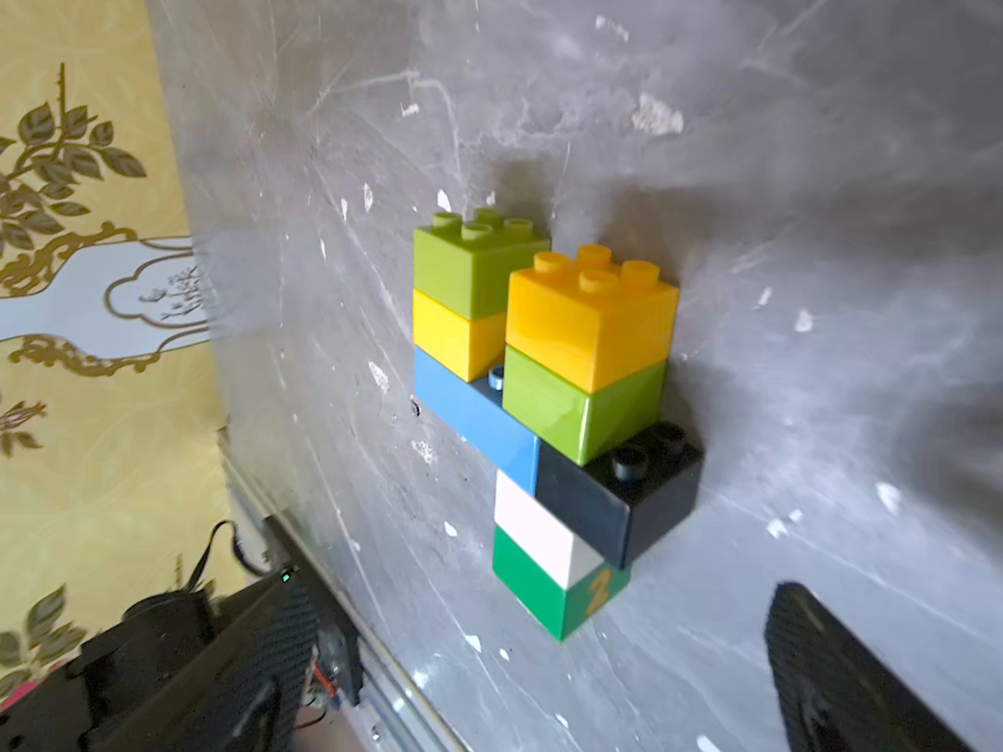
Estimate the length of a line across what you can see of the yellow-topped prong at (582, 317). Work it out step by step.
Real span ≈ 4.4 cm
Edge pixels: (509, 305), (672, 332)
Apparent span = √((672 - 509)² + (332 - 305)²) = 165 px
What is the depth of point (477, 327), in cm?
15.8
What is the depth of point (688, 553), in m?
0.16
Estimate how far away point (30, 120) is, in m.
0.53
